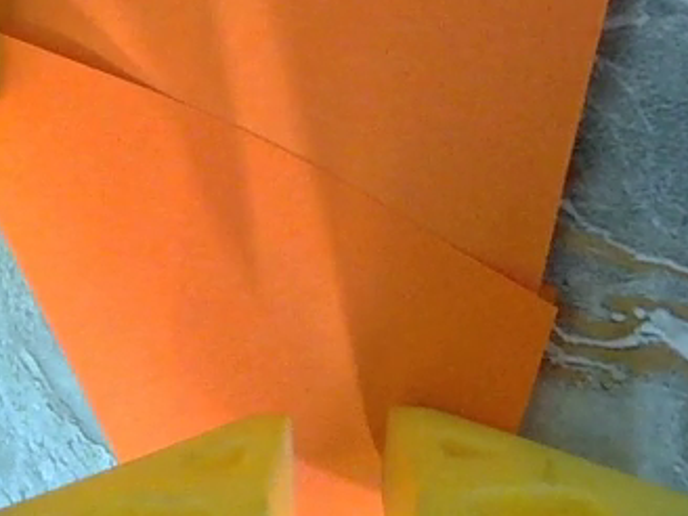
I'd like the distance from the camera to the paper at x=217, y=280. 10.3 centimeters
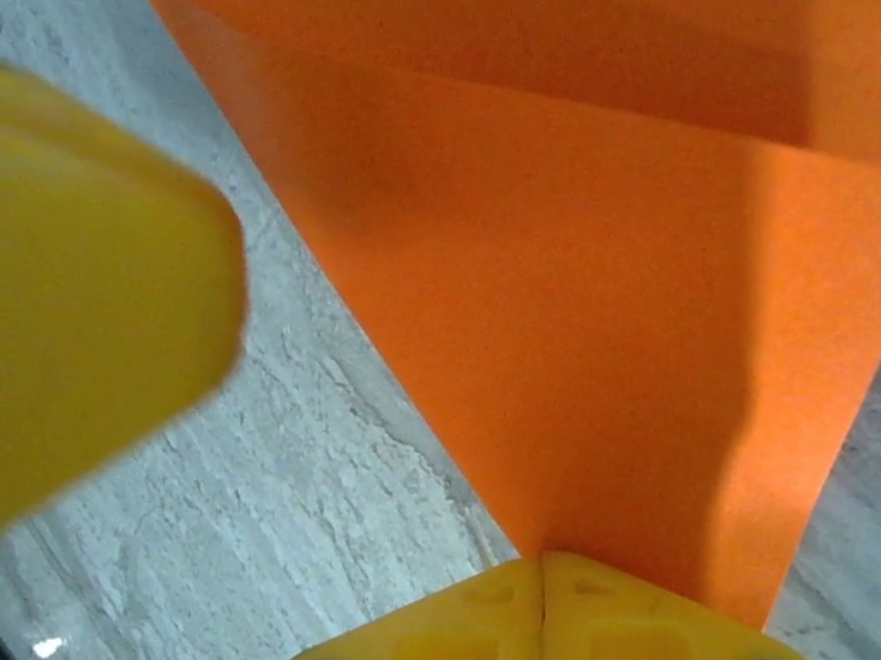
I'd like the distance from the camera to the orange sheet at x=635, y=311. 7.5 centimeters
